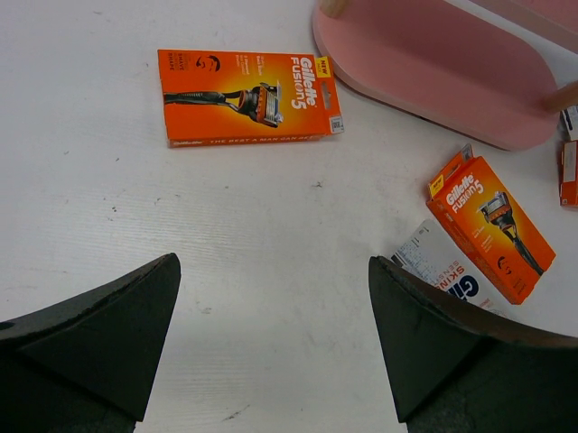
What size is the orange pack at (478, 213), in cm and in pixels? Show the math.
Actual size ~ 19.5 cm
Edges: (444, 168), (534, 286)
Size in the image = sqrt((534 - 444)**2 + (286 - 168)**2) = 148 px
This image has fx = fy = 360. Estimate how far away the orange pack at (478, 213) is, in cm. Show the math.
Depth = focal length * actual size / size in the image = 360 * 19.5 / 148 = 47.4 cm
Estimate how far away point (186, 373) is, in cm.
34.2
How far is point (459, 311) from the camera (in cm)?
8.7
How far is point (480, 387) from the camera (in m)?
0.064
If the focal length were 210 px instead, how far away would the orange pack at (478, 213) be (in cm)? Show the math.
Depth = focal length * actual size / size in the image = 210 * 19.5 / 148 = 27.7 cm
